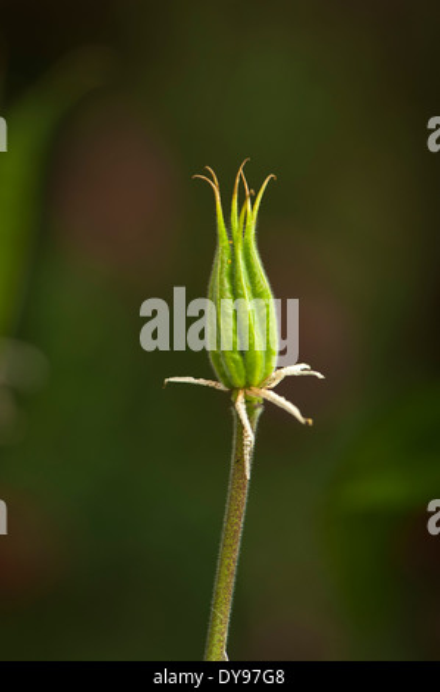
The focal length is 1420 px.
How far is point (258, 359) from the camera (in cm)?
17.9
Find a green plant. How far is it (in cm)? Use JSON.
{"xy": [240, 376], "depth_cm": 17.8}
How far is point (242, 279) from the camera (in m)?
0.18
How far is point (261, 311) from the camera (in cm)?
18.3
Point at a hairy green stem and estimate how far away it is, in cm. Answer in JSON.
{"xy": [228, 541], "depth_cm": 17.0}
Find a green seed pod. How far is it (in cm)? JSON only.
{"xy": [240, 298], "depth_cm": 18.2}
